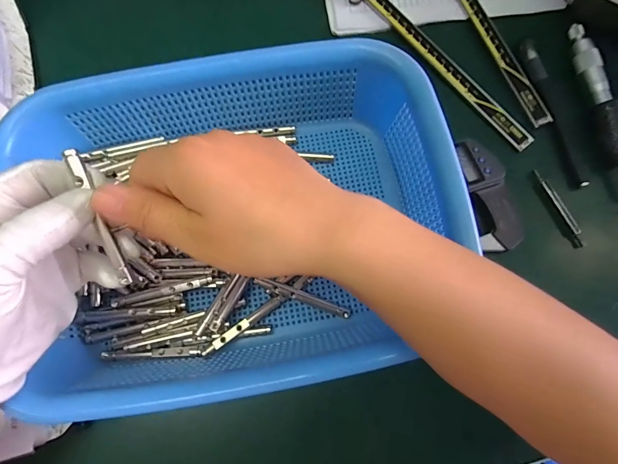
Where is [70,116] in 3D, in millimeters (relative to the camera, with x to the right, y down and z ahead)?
(-168, -81, 249)

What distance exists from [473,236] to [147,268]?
22.3cm

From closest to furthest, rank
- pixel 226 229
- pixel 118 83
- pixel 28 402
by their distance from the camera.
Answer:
pixel 226 229
pixel 28 402
pixel 118 83

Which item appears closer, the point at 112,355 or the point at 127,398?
the point at 127,398

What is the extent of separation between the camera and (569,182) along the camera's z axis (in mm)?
287

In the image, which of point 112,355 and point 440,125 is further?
point 112,355

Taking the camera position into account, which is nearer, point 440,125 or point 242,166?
point 242,166

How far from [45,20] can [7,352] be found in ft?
1.226

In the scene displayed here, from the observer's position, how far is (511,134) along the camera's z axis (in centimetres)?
29.2

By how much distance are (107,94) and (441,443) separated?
352 millimetres

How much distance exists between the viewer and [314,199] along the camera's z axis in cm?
15.4

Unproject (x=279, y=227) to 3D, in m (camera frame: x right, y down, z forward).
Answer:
(-0.012, -0.002, 0.150)

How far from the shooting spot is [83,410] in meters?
0.190

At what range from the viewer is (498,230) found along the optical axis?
0.875 feet

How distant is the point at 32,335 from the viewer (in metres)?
0.181

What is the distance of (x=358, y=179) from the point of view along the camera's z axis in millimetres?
290

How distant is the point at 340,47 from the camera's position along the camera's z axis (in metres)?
0.235

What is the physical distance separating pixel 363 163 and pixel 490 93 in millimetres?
132

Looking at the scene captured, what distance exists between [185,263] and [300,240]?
153mm

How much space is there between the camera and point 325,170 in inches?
11.52

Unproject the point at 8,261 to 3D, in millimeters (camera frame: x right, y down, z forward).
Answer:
(-128, 13, 150)

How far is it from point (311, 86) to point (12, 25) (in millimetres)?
298

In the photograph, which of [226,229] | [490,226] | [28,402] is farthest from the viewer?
[490,226]
